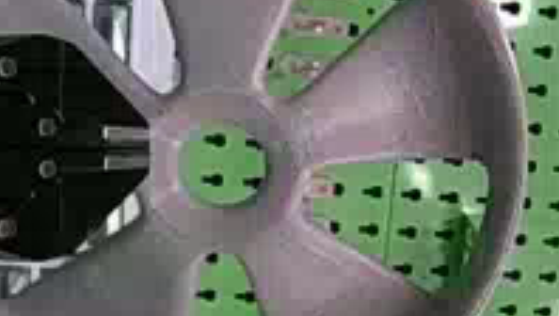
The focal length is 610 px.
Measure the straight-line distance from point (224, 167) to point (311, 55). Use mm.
175 mm
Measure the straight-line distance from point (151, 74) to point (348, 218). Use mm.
296 mm
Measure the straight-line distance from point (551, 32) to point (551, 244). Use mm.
283 mm
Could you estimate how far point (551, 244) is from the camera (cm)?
77.5 cm
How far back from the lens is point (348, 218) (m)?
0.774 m
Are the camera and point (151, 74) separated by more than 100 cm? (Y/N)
N
